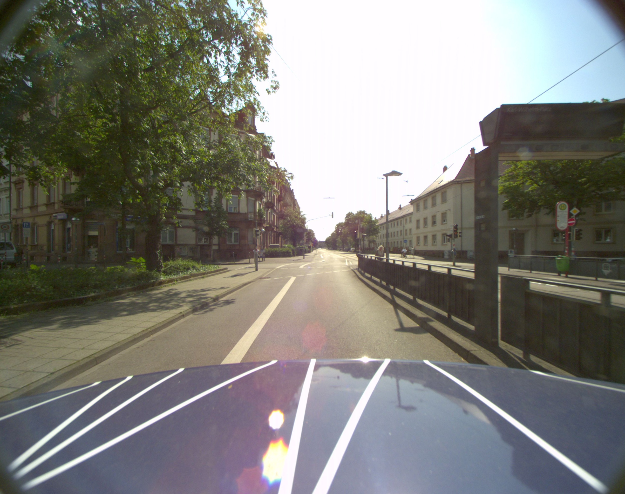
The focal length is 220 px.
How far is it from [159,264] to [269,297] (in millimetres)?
5664

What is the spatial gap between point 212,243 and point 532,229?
37.5 m

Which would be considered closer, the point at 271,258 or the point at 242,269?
the point at 242,269

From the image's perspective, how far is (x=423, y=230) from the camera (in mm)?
37559

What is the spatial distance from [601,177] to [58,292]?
32260 millimetres

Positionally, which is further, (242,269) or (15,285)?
(242,269)

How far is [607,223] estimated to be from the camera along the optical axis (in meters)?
22.8

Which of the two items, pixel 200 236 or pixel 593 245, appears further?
pixel 593 245

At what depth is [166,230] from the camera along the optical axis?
31.8ft

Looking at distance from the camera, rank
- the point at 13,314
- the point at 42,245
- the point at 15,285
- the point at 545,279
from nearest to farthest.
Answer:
the point at 13,314, the point at 15,285, the point at 545,279, the point at 42,245

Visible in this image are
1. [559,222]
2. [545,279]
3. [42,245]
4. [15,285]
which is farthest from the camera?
[42,245]

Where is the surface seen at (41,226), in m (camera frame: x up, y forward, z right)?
(2.25, 21.14, -26.22)

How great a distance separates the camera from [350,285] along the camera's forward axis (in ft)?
30.2

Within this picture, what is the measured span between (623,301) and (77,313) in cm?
1474

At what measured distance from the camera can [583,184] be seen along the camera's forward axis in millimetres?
19404

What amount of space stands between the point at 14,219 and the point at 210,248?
20.2 m

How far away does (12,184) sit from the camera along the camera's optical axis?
907 inches

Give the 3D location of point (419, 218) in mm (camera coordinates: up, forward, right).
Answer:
(5495, 38860, 18809)

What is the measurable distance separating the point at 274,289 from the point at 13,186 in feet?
115

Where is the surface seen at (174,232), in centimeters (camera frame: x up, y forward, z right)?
(171, 2279, -1446)

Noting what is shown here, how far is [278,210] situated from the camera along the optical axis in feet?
146

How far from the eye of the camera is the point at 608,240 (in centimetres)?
2289

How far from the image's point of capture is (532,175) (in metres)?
23.0
